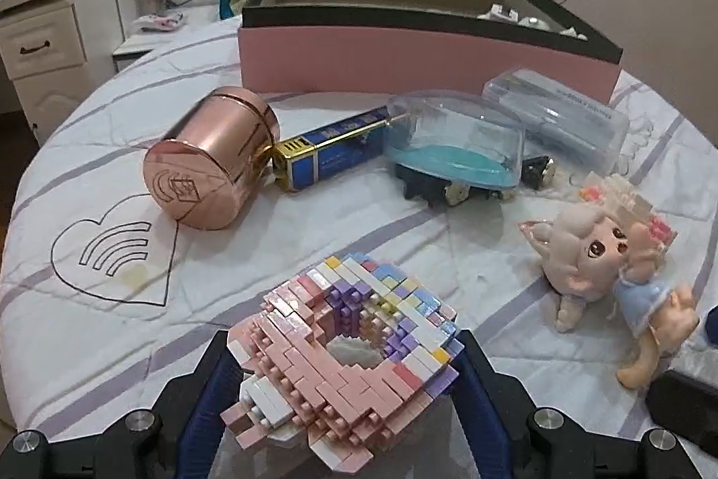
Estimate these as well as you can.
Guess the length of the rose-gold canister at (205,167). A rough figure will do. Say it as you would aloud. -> sixty-three millimetres
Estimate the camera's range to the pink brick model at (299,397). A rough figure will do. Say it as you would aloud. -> eighty-six millimetres
